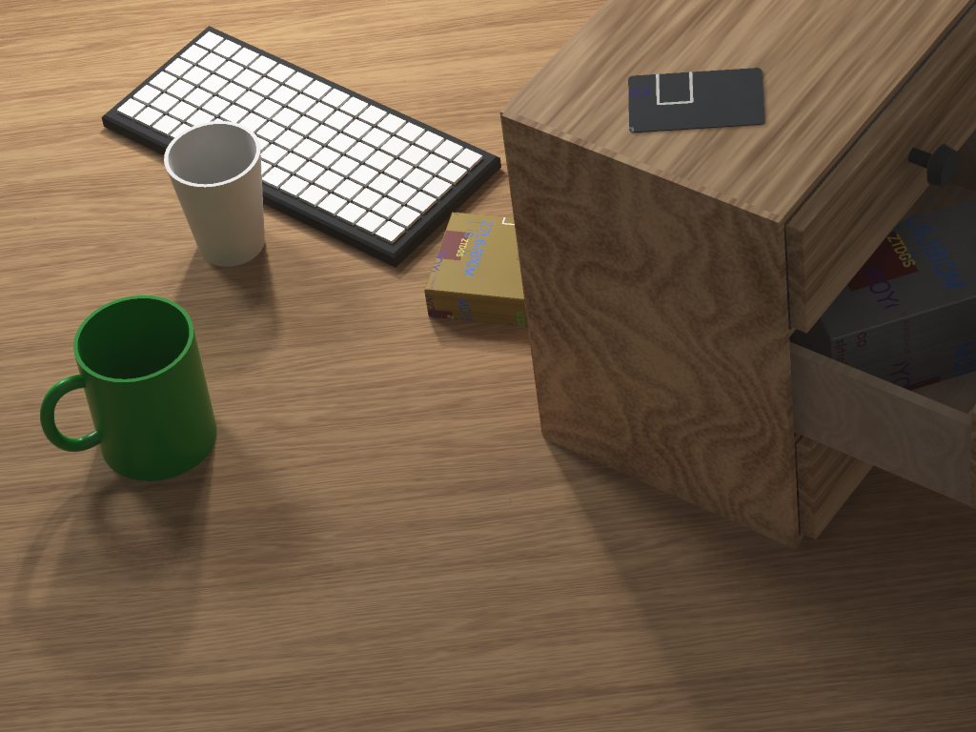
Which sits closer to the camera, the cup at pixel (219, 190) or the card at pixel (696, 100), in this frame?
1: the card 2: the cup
1
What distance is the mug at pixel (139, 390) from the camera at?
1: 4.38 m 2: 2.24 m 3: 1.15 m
2
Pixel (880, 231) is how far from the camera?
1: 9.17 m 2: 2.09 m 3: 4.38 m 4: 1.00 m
2
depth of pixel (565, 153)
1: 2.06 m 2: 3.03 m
1
